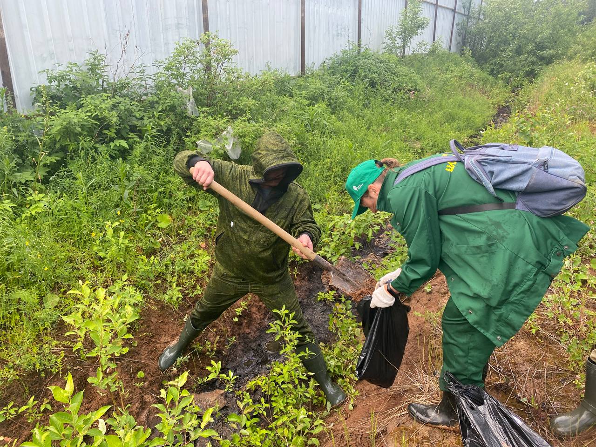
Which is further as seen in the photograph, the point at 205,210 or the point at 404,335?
the point at 205,210

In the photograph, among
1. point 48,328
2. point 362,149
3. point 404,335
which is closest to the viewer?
point 404,335

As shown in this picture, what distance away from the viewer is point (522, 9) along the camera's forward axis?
1458cm

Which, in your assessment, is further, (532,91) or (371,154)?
(532,91)

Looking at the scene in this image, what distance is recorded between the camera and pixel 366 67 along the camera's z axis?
28.5 ft

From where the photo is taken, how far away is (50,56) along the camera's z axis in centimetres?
411

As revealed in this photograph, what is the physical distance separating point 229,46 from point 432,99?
20.4 ft

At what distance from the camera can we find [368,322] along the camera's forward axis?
238 cm

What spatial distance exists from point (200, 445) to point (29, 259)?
1954 mm

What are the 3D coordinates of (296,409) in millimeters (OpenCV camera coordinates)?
(-11, 1207, 2438)

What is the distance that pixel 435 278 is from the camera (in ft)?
12.3

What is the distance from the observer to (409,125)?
7637 mm

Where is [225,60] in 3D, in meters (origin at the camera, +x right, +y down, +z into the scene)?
(-0.98, -2.22, 5.11)

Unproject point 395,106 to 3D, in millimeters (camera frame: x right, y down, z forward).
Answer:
(2097, -2507, 8078)

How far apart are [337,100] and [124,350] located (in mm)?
6217

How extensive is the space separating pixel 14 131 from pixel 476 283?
4201 mm

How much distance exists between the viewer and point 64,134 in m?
3.72

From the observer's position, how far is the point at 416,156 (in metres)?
6.63

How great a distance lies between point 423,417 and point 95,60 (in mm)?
4685

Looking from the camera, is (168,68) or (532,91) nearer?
(168,68)

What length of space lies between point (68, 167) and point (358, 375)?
10.8 ft

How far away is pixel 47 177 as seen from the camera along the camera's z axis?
3721mm

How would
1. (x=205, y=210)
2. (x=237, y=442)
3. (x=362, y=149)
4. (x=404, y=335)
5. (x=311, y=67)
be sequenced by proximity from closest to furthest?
1. (x=237, y=442)
2. (x=404, y=335)
3. (x=205, y=210)
4. (x=362, y=149)
5. (x=311, y=67)
